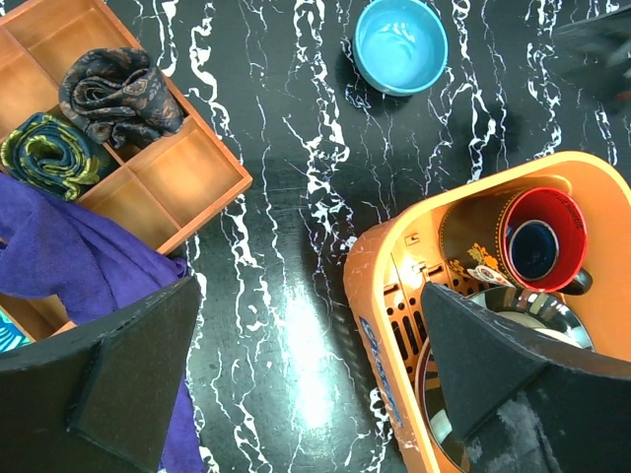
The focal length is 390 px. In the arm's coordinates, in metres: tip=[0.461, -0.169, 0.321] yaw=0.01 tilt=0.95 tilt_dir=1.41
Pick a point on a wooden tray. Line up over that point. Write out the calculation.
Wooden tray: pixel (168, 187)
Where the gripper would land: (252, 272)
Offset right in the picture ≈ -0.095 m
Offset up in the picture ≈ 0.092 m
Picture right, in the arm's axes = (cos(yaw), sin(yaw)) = (cos(0.01), sin(0.01)) = (1.000, 0.010)
Picture up, in the arm's axes = (-sin(yaw), cos(yaw)) = (-0.010, 1.000)
Move = offset right × picture right + offset up × picture up = -0.095 × (1.000, 0.010) + 0.092 × (-0.010, 1.000) = (-0.096, 0.091) m
New position = tip + move = (0.461, -0.169) + (-0.096, 0.091) = (0.365, -0.078) m
Length of the move = √((-0.096)² + 0.091²) = 0.132 m
Already lined up (within 0.02 m)? 0.132 ≥ 0.02, so no
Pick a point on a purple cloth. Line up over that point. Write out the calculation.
Purple cloth: pixel (66, 251)
Where the gripper would land: (252, 272)
Offset right in the picture ≈ -0.165 m
Offset up in the picture ≈ 0.018 m
Picture right, in the arm's axes = (cos(yaw), sin(yaw)) = (cos(0.01), sin(0.01)) = (1.000, 0.010)
Picture up, in the arm's axes = (-sin(yaw), cos(yaw)) = (-0.010, 1.000)
Move = offset right × picture right + offset up × picture up = -0.165 × (1.000, 0.010) + 0.018 × (-0.010, 1.000) = (-0.165, 0.016) m
New position = tip + move = (0.461, -0.169) + (-0.165, 0.016) = (0.296, -0.153) m
Length of the move = √((-0.165)² + 0.016²) = 0.166 m
Already lined up (within 0.02 m)? 0.166 ≥ 0.02, so no
